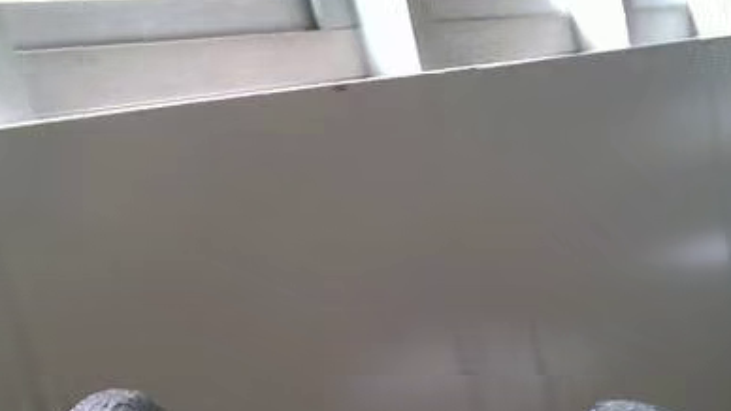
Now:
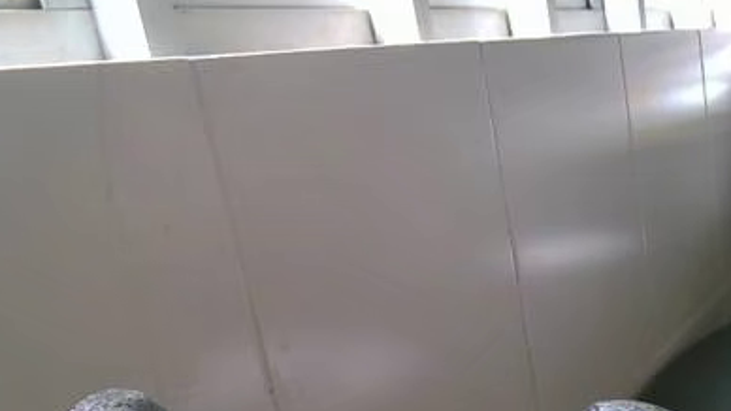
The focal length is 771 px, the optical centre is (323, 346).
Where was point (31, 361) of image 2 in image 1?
[375, 332]
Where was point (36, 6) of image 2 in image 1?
[315, 27]
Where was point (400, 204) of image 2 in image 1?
[635, 198]
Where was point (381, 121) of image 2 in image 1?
[621, 120]
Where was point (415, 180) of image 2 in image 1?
[646, 174]
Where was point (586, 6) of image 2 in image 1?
out of view
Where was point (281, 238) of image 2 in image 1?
[546, 229]
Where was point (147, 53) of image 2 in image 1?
[415, 65]
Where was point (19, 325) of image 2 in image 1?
[368, 301]
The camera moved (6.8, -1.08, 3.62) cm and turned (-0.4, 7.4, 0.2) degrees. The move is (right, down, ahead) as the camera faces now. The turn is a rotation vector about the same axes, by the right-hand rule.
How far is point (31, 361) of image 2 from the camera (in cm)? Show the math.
In image 1: (375, 332)
Lens distortion: small
Corrected for the turn = (375, 332) rotated by (0.4, -7.4, -0.2) degrees = (275, 327)
Disparity in x = 275 − 31 = 244 px
Pixels from centre = 275 − 323 = -48 px
Depth = (focal length × move right − pixels from centre × move ahead) / disparity = (771 × 6.8 − (-48) × 3.62) / 244 = (5242.8 − (-173.76)) / 244 = 5416.56 / 244 = 22.2 cm
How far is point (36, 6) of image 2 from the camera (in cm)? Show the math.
In image 1: (315, 27)
Lens distortion: small
Corrected for the turn = (315, 27) rotated by (0.4, -7.4, -0.2) degrees = (213, 18)
Disparity in x = 213 − 36 = 177 px
Pixels from centre = 213 − 323 = -110 px
Depth = (focal length × move right − pixels from centre × move ahead) / disparity = (771 × 6.8 − (-110) × 3.62) / 177 = (5242.8 − (-398.2)) / 177 = 5641 / 177 = 31.9 cm
